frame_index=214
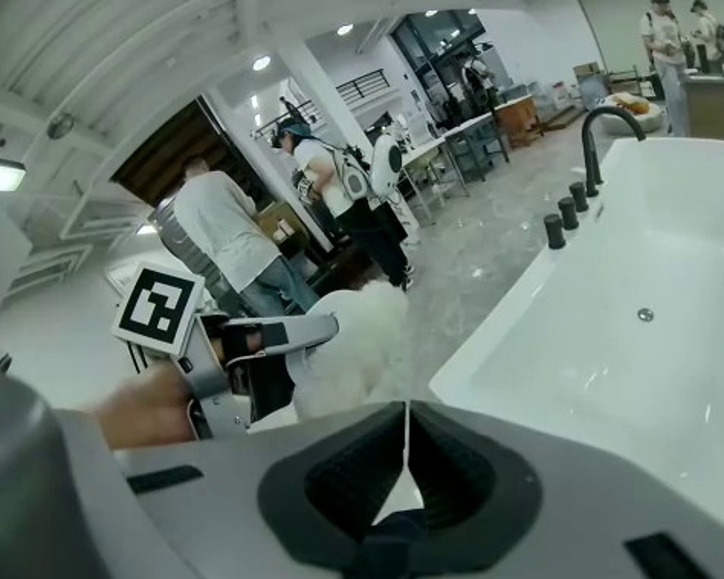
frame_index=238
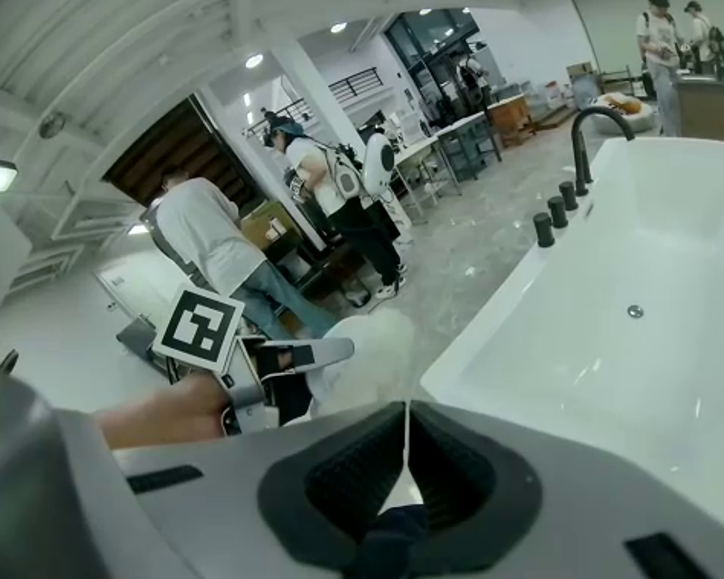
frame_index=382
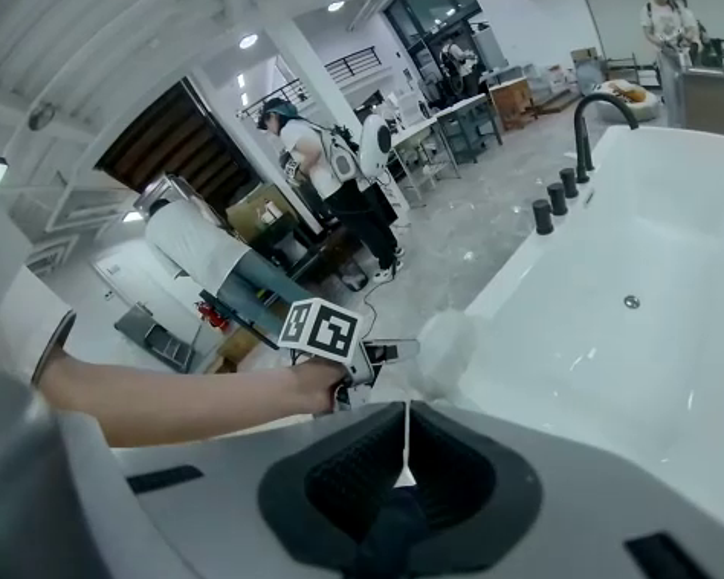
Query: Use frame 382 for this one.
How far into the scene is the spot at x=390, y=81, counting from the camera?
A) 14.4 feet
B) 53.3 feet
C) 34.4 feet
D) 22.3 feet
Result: D) 22.3 feet
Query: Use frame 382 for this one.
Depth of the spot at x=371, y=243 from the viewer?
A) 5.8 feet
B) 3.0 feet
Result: A) 5.8 feet
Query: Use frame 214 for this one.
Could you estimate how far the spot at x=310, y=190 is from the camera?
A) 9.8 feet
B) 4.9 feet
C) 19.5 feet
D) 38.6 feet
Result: B) 4.9 feet
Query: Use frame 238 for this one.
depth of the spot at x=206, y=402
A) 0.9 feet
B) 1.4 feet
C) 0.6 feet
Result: C) 0.6 feet
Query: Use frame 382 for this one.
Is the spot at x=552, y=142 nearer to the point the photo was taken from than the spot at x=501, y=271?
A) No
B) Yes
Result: A) No
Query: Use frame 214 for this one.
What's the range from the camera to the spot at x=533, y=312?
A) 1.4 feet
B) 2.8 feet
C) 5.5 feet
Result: A) 1.4 feet
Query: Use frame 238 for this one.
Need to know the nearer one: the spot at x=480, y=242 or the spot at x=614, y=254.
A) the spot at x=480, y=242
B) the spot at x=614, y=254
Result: B) the spot at x=614, y=254
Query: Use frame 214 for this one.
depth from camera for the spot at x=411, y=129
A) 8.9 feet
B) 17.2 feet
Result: A) 8.9 feet
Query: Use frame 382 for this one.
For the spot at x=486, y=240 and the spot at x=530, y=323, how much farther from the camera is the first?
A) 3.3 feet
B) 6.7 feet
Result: A) 3.3 feet
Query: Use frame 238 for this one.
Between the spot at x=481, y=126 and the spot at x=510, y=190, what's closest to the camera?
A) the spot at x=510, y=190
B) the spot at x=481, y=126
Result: A) the spot at x=510, y=190
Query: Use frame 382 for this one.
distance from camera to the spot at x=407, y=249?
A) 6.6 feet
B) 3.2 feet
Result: A) 6.6 feet
